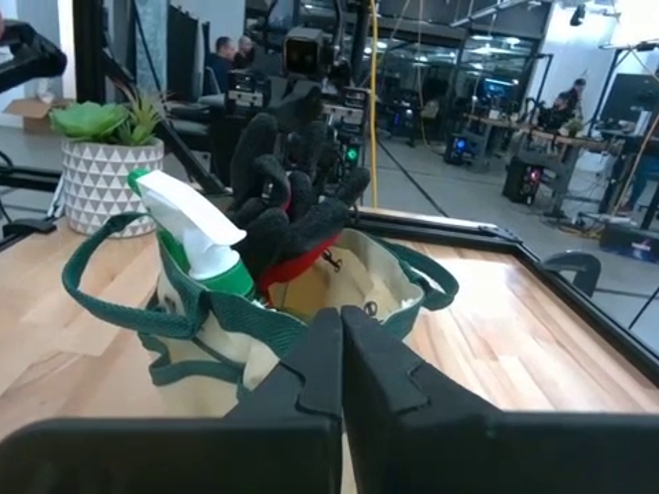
How far is the point at (x=65, y=140) from where the picture was taken?
a) 13.4 inches b) 8.4 inches c) 21.4 inches d) 5.3 inches
Answer: c)
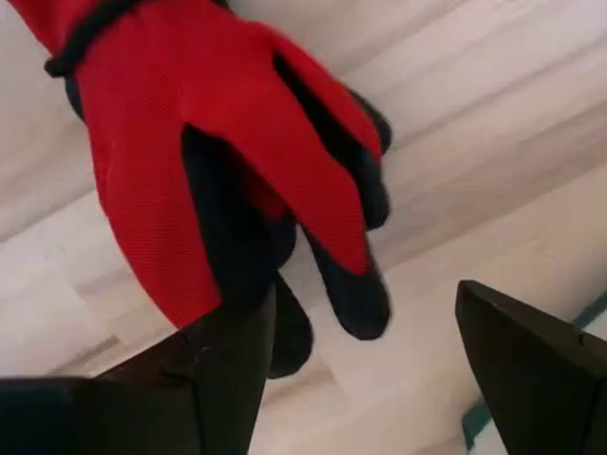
How far is the point at (x=521, y=311) from where the picture was taken?
a) 2.1 inches b) 1.4 inches c) 4.7 inches d) 3.2 inches
Answer: d)
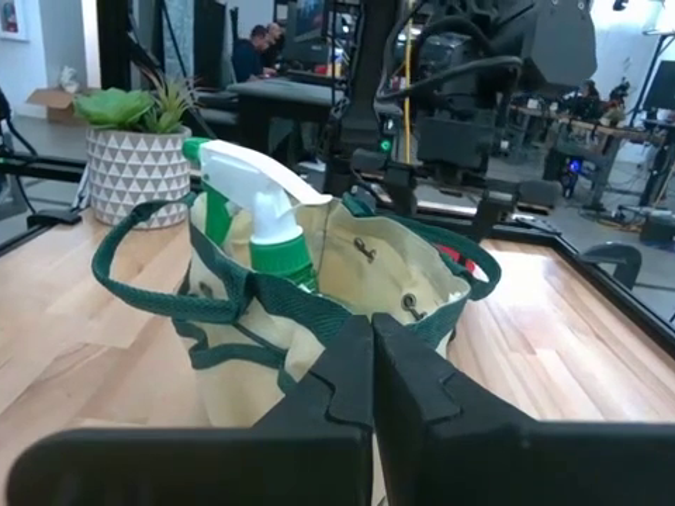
How far is the point at (x=511, y=464) from where the picture was taken?
a) 1.6 inches b) 14.0 inches c) 3.3 inches d) 6.8 inches
Answer: a)
